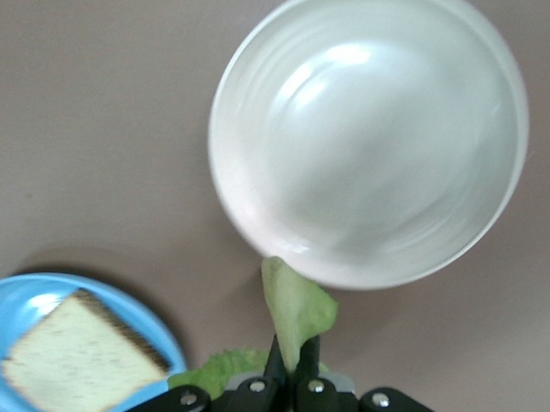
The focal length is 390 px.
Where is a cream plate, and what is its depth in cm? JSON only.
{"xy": [369, 133], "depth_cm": 26.7}
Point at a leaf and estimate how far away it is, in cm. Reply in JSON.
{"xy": [298, 311], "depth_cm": 15.2}
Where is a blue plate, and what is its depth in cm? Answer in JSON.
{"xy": [28, 300], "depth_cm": 32.5}
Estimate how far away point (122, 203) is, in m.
0.301
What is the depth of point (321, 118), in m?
0.263
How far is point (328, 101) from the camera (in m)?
0.258
